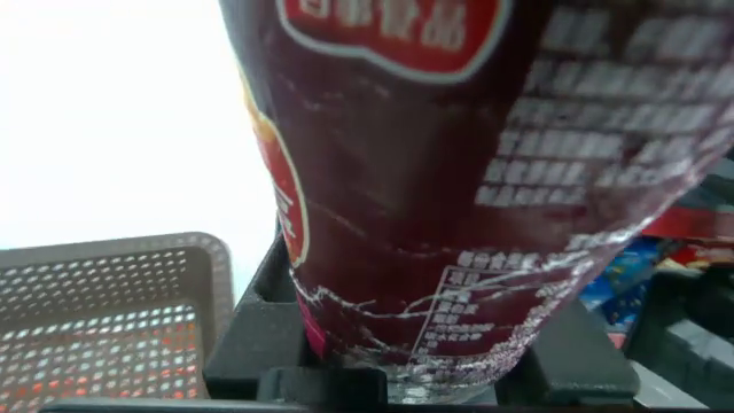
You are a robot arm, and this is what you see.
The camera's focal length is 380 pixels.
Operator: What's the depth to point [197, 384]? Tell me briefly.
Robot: About 13.6 inches.
